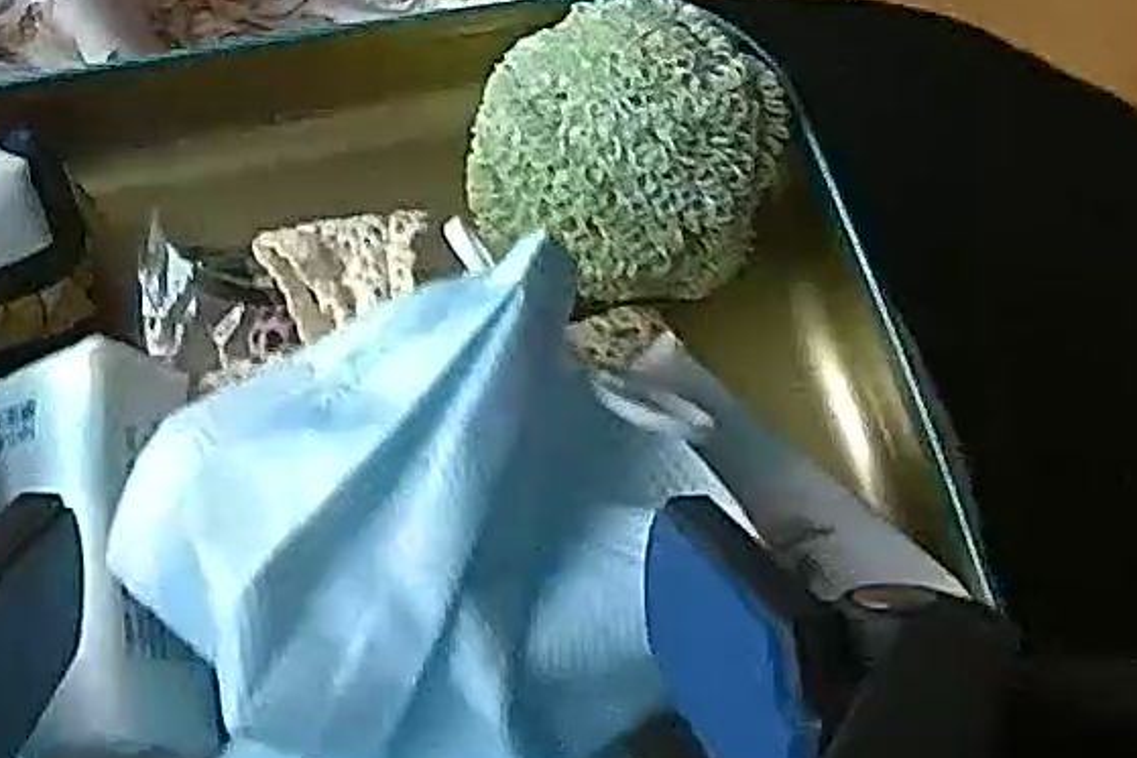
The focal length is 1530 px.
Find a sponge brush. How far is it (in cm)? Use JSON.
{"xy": [633, 133], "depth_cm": 28.0}
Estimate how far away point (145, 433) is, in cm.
25.6
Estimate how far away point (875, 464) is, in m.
0.27
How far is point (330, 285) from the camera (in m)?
0.28
